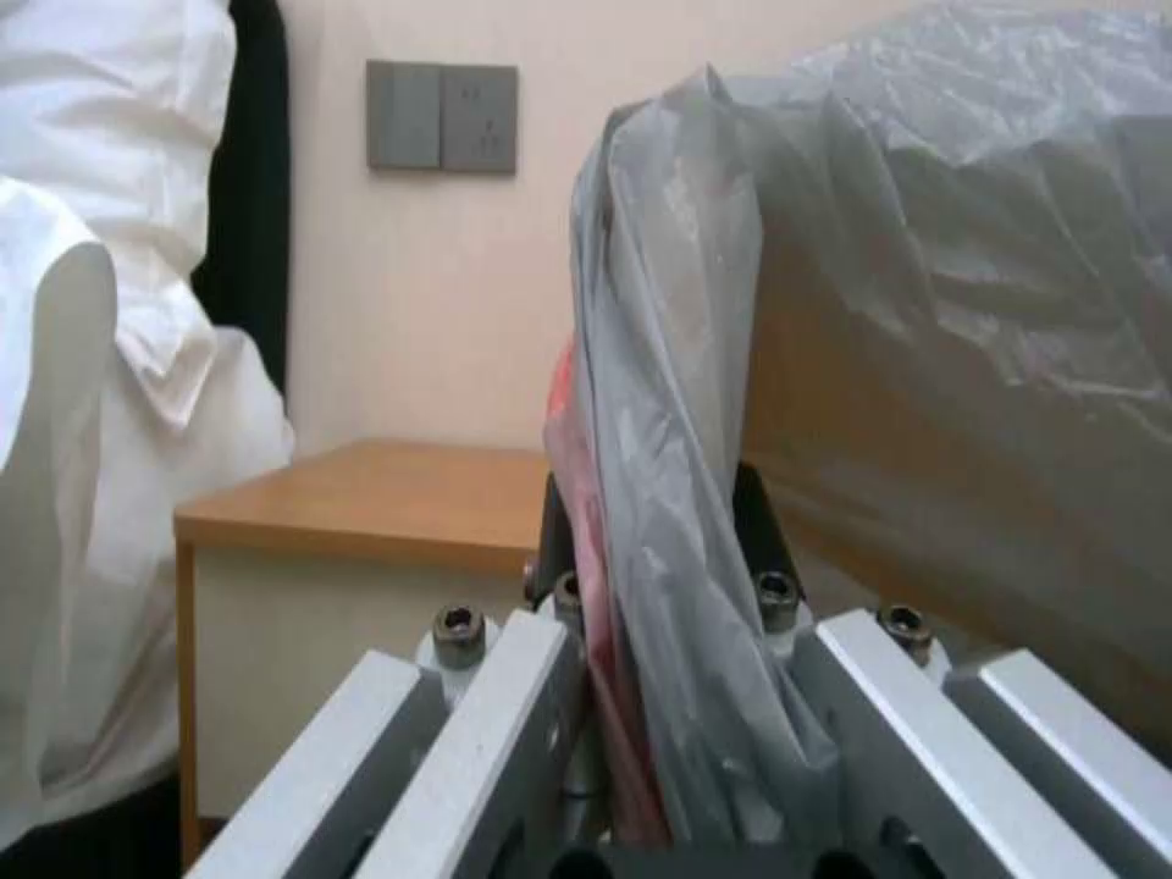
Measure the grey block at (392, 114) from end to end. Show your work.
Physical span ~ 8.4 cm
Opposite edges: (366, 114), (440, 114)
Span in the image = 440 - 366 = 74 px
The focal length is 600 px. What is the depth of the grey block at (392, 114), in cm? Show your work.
Depth = focal length * physical span / span in the image = 600 * 8.4 / 74 = 68.1 cm
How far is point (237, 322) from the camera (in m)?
0.67
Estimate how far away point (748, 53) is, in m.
0.65
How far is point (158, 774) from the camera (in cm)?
45.3
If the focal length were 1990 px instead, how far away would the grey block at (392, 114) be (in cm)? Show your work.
Depth = focal length * physical span / span in the image = 1990 * 8.4 / 74 = 225.9 cm
